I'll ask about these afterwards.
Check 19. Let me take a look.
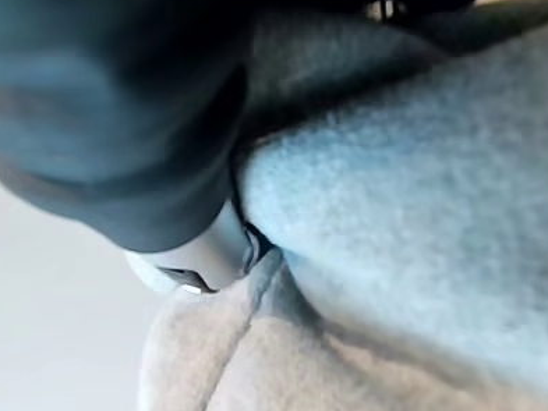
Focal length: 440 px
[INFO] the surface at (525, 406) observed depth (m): 0.08
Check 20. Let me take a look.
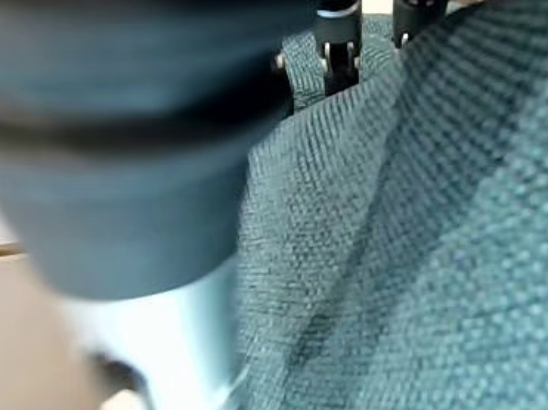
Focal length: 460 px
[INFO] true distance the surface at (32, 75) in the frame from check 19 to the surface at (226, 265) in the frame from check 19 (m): 0.05
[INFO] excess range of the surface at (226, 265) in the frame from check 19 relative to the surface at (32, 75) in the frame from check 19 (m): 0.04
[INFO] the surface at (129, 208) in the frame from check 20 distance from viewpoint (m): 0.08
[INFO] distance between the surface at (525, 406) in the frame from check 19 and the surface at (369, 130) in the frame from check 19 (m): 0.06
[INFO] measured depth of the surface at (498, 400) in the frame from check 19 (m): 0.08
